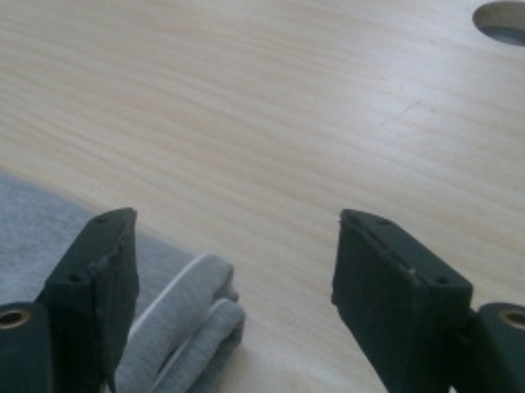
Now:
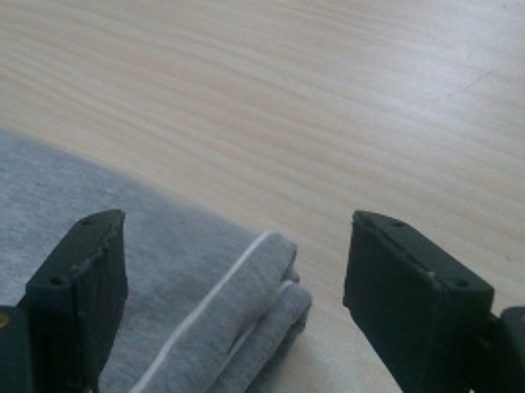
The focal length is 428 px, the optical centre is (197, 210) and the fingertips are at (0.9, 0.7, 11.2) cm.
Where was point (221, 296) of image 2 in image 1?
[154, 314]
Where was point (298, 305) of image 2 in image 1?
[230, 322]
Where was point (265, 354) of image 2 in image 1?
[198, 367]
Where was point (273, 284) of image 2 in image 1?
[204, 302]
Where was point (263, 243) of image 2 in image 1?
[197, 264]
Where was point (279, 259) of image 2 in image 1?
[212, 279]
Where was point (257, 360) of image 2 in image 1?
[190, 373]
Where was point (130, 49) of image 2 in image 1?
[91, 80]
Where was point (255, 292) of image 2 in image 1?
[186, 310]
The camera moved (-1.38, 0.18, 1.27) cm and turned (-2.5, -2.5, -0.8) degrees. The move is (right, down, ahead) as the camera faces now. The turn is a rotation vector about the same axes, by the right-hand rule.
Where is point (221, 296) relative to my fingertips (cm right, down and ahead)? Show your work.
Match in image 1: (154, 314)
Lens distortion: small
With the camera's turn undone = (154, 314) rotated by (2.5, 2.5, 0.8) degrees = (172, 294)
Disparity in x = 172 - 221 = -49 px
Pixels from centre = 172 - 197 = -25 px
Depth = (focal length · move right - pixels from centre · move ahead) / disparity = (428 · (-1.38) - (-25) · 1.27) / (-49) = (-590.64 - (-31.75)) / (-49) = -558.89 / (-49) = 11.4 cm
Right of the camera = (x - centre x) · depth / focal length = (221 - 197) · 11.4 / 428 = 0.6 cm
Down from the camera = (y - centre y) · depth / focal length = (296 - 210) · 11.4 / 428 = 2.3 cm
Offset = (right, down, depth) - fingertips = (0.6, 2.3, 11.4) - (0.9, 0.7, 11.2) = (-0.3, 1.6, 0.2) cm
Between the fingers? maybe
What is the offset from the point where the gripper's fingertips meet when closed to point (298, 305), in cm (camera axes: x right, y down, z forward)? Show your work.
Match in image 1: (230, 322)
Lens distortion: small
With the camera's turn undone = (230, 322) rotated by (2.5, 2.5, 0.8) degrees = (247, 303)
Disparity in x = 247 - 298 = -51 px
Pixels from centre = 247 - 197 = 50 px
Depth = (focal length · move right - pixels from centre · move ahead) / disparity = (428 · (-1.38) - 50 · 1.27) / (-51) = (-590.64 - 63.5) / (-51) = -654.14 / (-51) = 12.8 cm
Right of the camera = (x - centre x) · depth / focal length = (298 - 197) · 12.8 / 428 = 3.0 cm
Down from the camera = (y - centre y) · depth / focal length = (305 - 210) · 12.8 / 428 = 2.8 cm
Offset = (right, down, depth) - fingertips = (3.0, 2.8, 12.8) - (0.9, 0.7, 11.2) = (2.1, 2.1, 1.6) cm
Between the fingers? no
